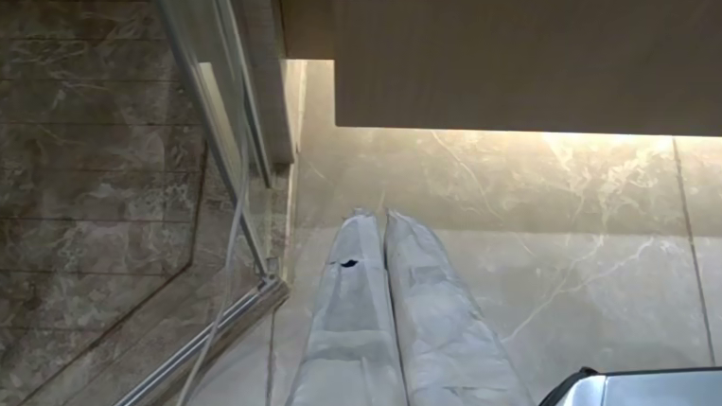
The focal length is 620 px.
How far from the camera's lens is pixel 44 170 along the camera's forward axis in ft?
2.827

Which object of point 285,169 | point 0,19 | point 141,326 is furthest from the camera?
point 0,19

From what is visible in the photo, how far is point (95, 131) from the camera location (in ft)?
2.952

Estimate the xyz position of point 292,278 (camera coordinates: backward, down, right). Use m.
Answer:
(-0.828, 0.104, -0.097)

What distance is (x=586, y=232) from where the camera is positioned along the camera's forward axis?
2.903 ft

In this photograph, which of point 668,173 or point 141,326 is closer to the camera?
point 141,326

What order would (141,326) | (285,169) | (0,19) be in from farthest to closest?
(0,19), (285,169), (141,326)

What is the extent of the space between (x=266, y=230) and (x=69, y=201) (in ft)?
0.936

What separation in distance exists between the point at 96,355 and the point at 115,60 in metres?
0.471

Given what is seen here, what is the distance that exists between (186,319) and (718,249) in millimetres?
735

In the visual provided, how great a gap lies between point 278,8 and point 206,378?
450 millimetres

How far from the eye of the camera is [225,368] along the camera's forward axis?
765 millimetres

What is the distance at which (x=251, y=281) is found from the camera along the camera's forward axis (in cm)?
78.2

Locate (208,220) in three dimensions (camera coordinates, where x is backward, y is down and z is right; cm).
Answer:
(-85.1, 2.6, -21.7)

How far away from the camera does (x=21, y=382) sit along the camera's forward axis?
0.716m

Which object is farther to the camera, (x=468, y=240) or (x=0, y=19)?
(x=0, y=19)

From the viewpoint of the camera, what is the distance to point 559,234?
88.2 centimetres

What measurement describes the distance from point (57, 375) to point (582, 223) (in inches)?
28.81

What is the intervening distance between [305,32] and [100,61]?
1.415ft

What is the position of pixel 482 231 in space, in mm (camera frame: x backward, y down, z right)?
(-877, 42, 166)

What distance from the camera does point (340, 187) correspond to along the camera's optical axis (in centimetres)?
89.5

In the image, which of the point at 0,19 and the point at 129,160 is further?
the point at 0,19

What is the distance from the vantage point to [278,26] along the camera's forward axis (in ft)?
2.140
